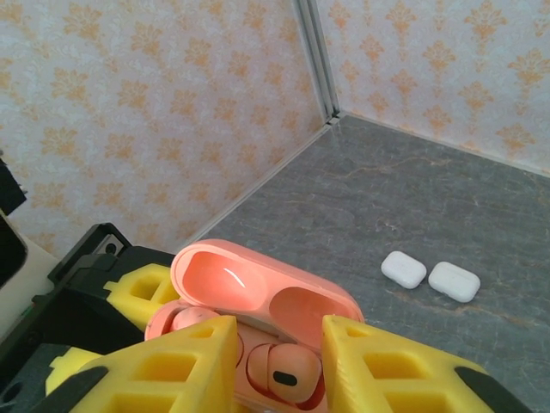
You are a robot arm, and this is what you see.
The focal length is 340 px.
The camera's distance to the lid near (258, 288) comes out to 0.101 m.
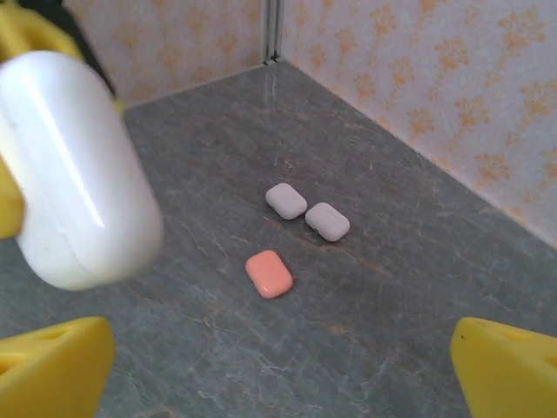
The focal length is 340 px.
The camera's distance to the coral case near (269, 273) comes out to 0.411 m.
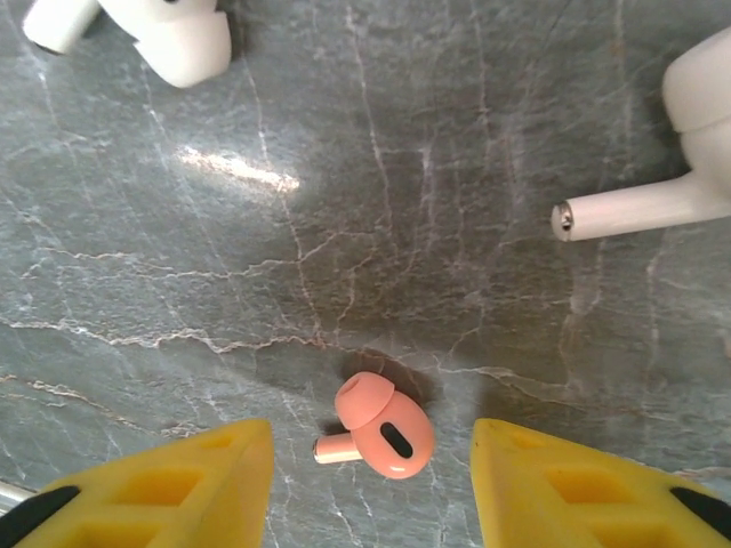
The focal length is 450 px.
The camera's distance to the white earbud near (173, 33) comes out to 0.057 m.
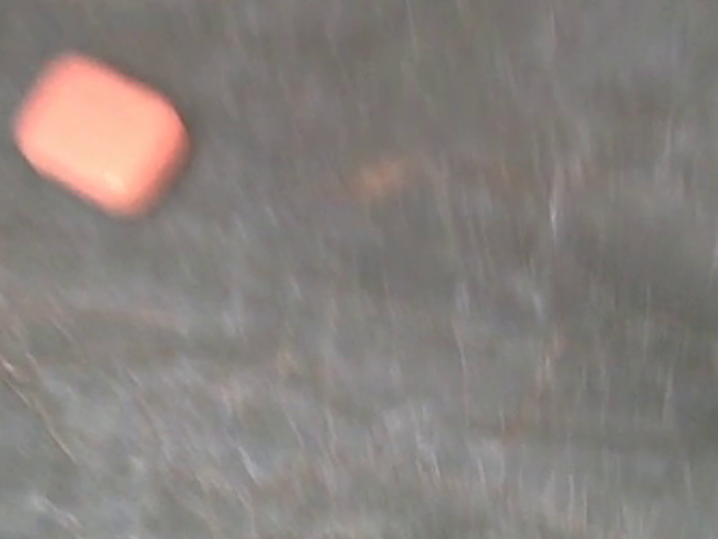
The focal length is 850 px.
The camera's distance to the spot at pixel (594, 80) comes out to 0.309 m.
